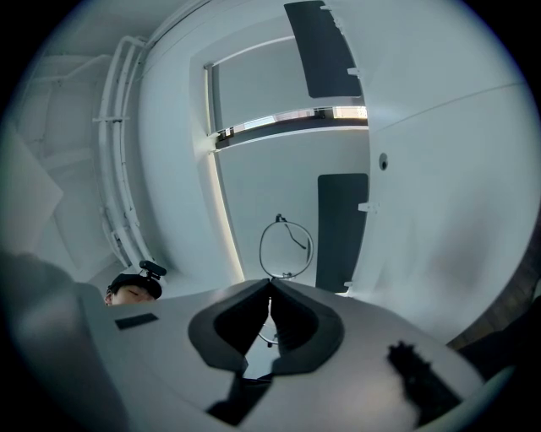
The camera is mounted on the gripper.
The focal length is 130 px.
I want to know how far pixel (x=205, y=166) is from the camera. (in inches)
33 inches
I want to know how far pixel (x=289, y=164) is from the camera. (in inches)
29 inches
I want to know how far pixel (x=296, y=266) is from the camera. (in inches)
38 inches
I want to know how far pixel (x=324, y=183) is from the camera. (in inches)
22 inches
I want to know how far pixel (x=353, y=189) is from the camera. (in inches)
21 inches
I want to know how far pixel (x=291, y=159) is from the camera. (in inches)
28 inches
